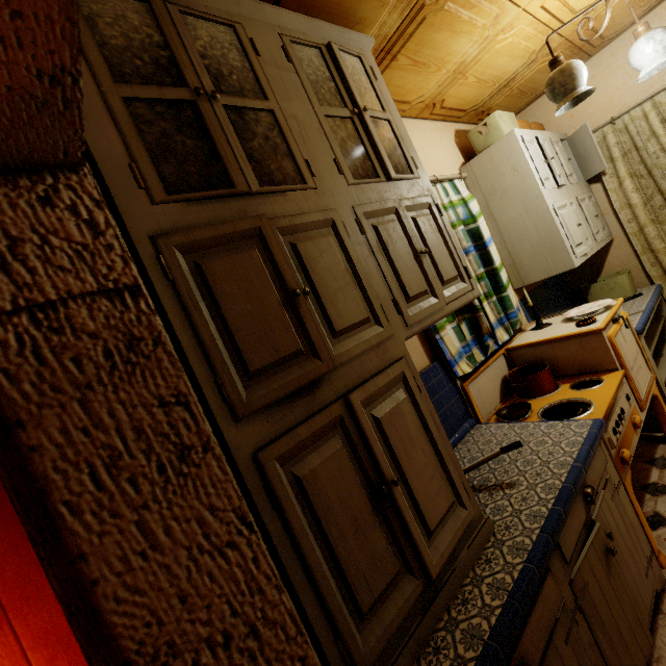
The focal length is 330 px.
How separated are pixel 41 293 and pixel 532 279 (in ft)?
9.92

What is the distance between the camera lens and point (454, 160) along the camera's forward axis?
2811mm

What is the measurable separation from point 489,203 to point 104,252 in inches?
114

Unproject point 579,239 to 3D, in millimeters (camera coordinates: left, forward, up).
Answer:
(-1884, 2549, 713)

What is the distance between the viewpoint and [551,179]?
2615mm

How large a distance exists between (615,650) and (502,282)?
2032mm

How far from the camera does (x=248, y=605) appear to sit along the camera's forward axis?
55 centimetres

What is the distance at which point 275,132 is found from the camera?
3.57ft

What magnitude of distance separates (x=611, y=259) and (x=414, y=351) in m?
2.82

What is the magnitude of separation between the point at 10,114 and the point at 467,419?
215cm

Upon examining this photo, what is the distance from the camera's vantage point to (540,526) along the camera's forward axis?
1.10 meters

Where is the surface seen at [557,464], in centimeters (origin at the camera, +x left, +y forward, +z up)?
(-91, 135, -53)

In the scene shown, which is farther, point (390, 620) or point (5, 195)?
point (390, 620)

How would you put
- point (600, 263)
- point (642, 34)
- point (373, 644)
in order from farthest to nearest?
point (600, 263), point (642, 34), point (373, 644)

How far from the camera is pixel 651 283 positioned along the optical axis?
125 inches

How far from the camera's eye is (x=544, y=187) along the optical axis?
2.48 m

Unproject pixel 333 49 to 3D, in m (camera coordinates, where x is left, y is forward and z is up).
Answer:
(0.00, 1.34, 1.14)

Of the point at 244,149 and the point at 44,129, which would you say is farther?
the point at 244,149

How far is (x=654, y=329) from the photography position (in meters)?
2.91

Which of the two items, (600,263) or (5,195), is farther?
(600,263)

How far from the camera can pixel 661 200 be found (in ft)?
9.55

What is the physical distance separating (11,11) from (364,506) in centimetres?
106

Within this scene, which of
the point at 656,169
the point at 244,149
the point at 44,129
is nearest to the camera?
the point at 44,129
